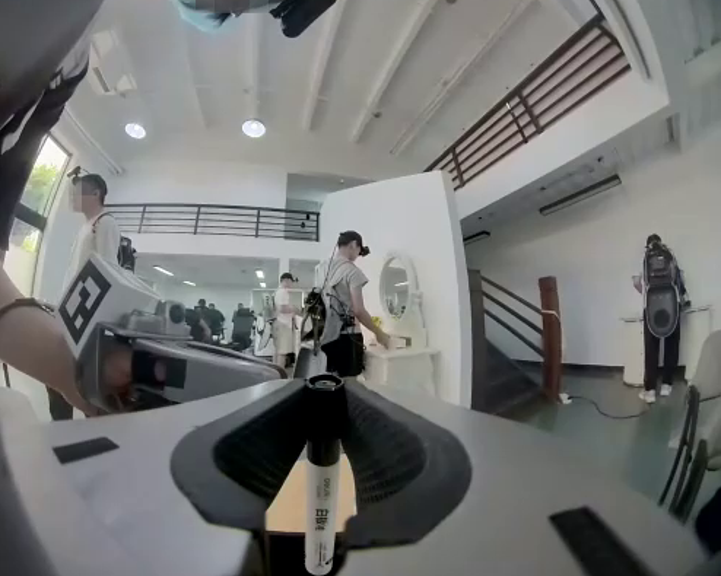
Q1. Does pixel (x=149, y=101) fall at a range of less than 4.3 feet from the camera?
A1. no

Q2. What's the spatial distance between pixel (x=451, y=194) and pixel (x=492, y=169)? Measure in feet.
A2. 5.2 feet

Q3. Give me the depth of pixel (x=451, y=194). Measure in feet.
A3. 4.8 feet

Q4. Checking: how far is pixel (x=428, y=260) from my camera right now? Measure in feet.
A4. 5.3 feet

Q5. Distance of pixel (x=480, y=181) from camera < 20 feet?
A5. yes

